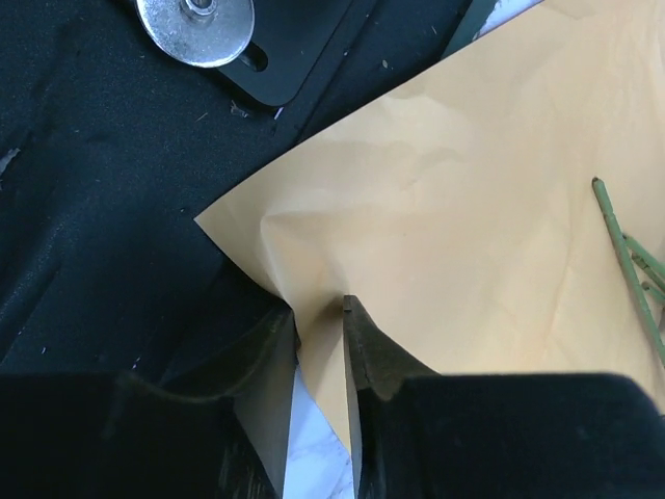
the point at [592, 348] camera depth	24 cm
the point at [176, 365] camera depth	13 cm
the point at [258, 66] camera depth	12 cm
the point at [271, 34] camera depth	12 cm
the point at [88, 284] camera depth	11 cm
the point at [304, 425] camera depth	15 cm
